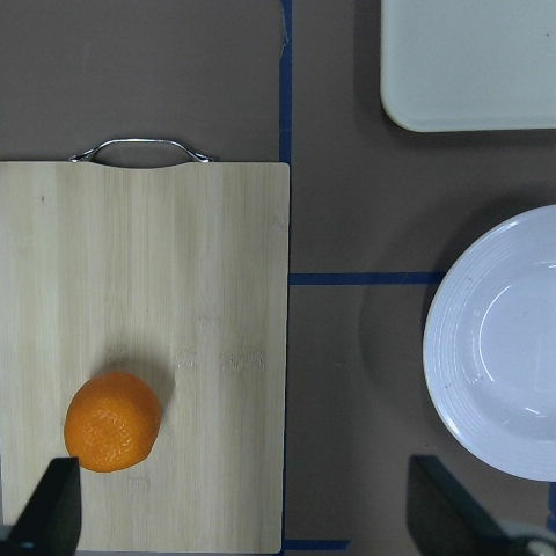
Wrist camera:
To grasp the orange, the jaws have to slide left.
To grasp the white round plate at (494, 335), the jaws have to slide right.
To be level with the orange, the gripper must still advance 0.221 metres.
For the fingertips to be even with the white round plate at (494, 335), the arm must advance 0.280 metres.
